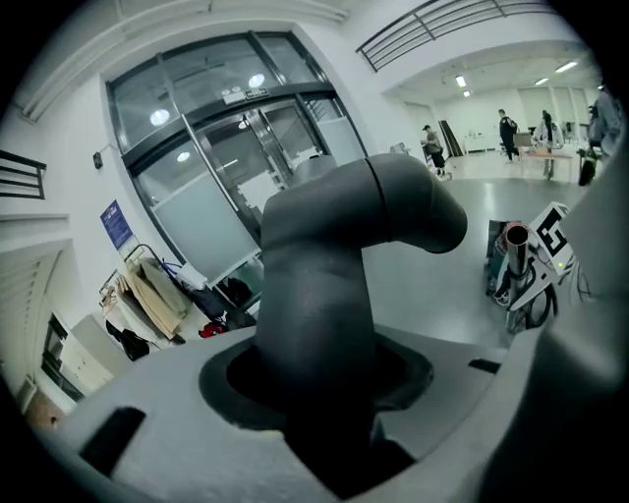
> What distance separates the spot at pixel 199,241 from the camera? I need it in centimeters.
The spot at pixel 199,241 sits about 161 centimeters away.
> Which is closest to the camera between the spot at pixel 189,184 and the spot at pixel 248,278?
The closer one is the spot at pixel 189,184.
> Distance of the spot at pixel 181,195 from the lens? I need it in centimeters.
Looks like 140 centimeters.
> What distance is the spot at pixel 311,129 from the camera at? I need it in centimeters.
Roughly 204 centimeters.
